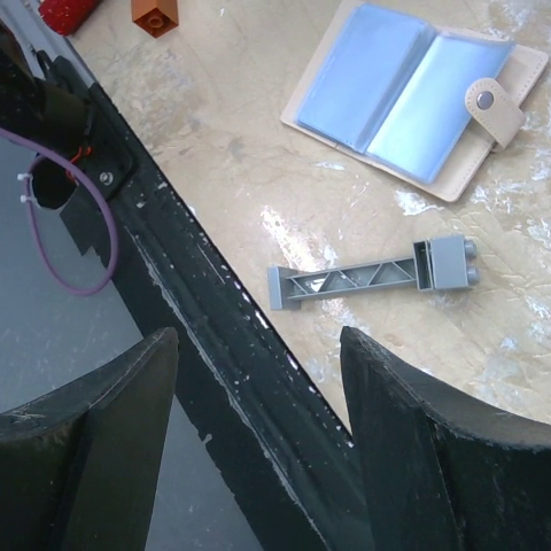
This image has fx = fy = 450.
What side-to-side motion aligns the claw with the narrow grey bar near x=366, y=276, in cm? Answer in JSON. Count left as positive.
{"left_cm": -7.3}
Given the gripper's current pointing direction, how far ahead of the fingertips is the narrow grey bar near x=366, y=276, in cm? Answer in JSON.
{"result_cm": 11.8}
